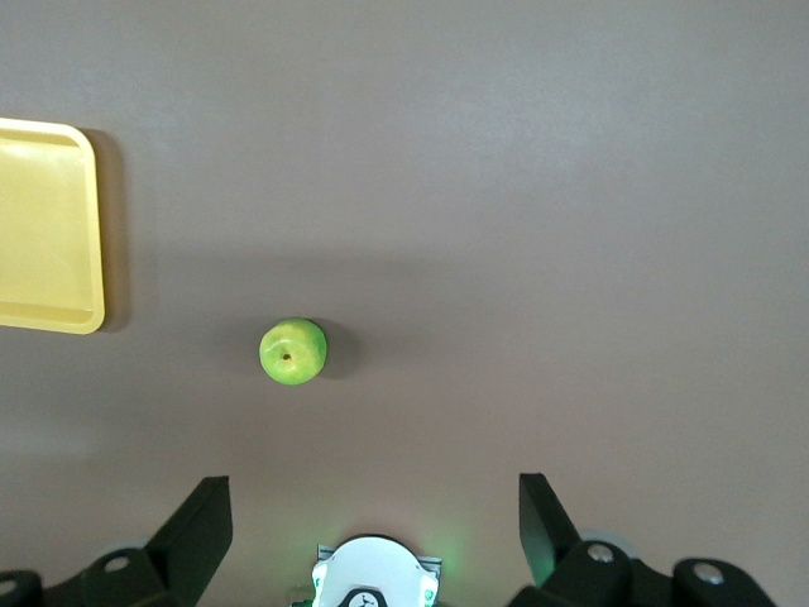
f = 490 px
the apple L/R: Left.
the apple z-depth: 58.4 cm.
